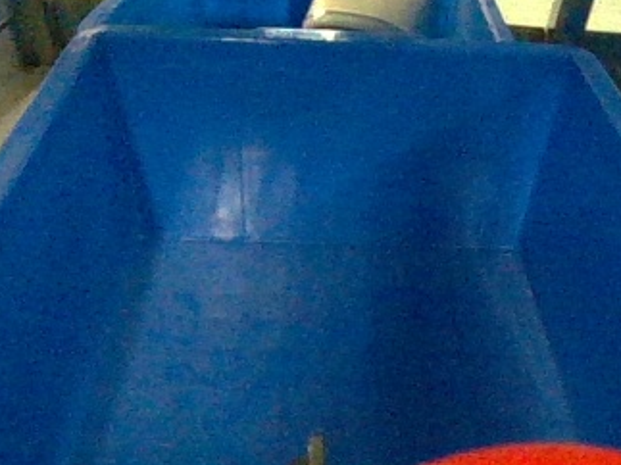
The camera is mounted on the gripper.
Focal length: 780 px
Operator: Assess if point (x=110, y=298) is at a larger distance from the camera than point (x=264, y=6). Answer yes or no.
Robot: No
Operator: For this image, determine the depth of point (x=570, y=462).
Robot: About 9.7 cm
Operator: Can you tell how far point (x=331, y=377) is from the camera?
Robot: About 51.3 cm
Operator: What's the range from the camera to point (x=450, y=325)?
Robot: About 55.5 cm
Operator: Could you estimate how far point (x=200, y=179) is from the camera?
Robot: About 60.7 cm
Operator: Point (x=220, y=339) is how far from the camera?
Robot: About 54.1 cm
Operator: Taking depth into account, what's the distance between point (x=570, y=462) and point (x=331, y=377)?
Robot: About 42.2 cm
